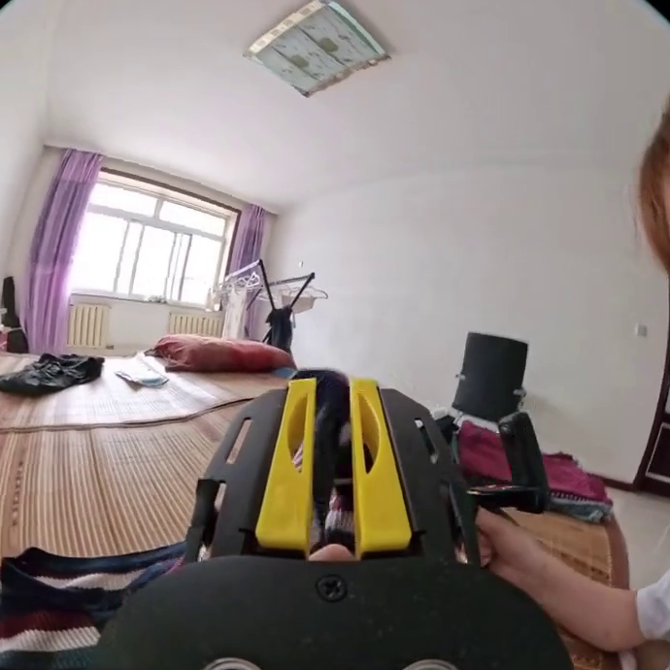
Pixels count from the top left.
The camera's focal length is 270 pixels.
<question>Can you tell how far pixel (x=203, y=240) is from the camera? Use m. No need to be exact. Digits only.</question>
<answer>5.0</answer>
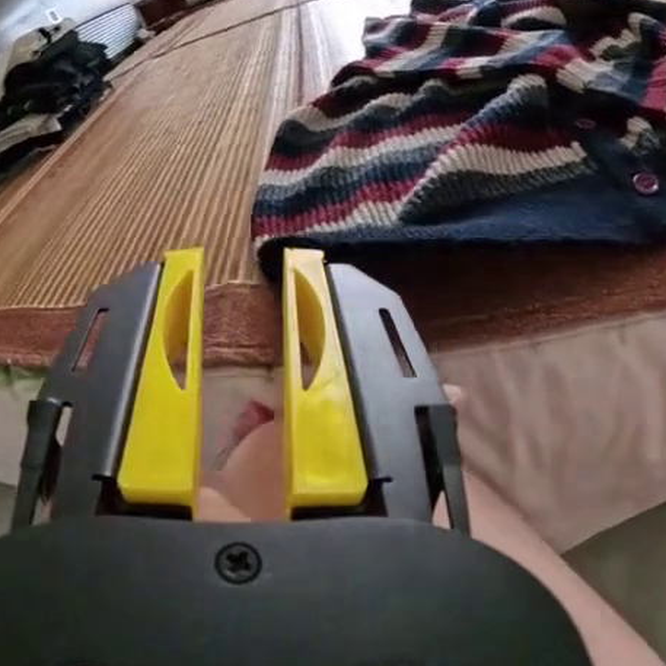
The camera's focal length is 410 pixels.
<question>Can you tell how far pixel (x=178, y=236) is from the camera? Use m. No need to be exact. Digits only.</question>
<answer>0.4</answer>
